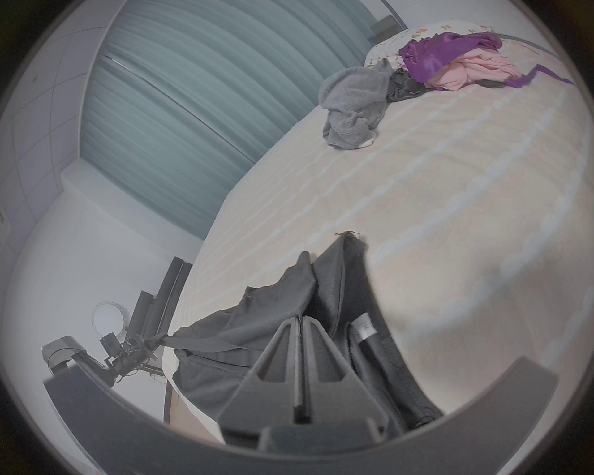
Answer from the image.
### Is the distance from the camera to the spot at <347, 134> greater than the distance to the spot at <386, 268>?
Yes

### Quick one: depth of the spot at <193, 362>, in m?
~0.274 metres

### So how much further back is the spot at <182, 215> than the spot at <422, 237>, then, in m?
~1.893 metres

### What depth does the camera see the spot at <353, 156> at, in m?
~0.267 metres

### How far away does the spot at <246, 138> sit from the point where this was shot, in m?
~1.315 metres

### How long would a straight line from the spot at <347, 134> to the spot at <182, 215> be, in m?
~2.490 metres

